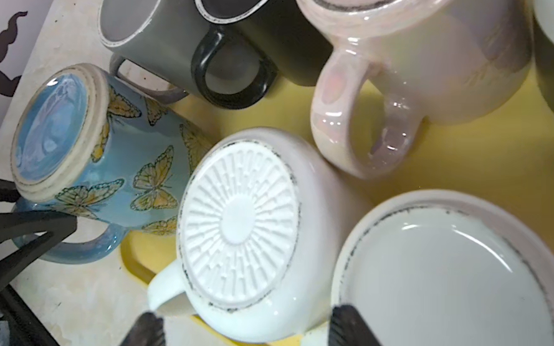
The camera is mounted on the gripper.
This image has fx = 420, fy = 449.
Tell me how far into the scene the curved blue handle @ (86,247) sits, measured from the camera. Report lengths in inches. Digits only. 12.4
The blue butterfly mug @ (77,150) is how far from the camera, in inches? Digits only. 8.8
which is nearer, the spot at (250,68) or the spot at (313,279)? spot at (313,279)
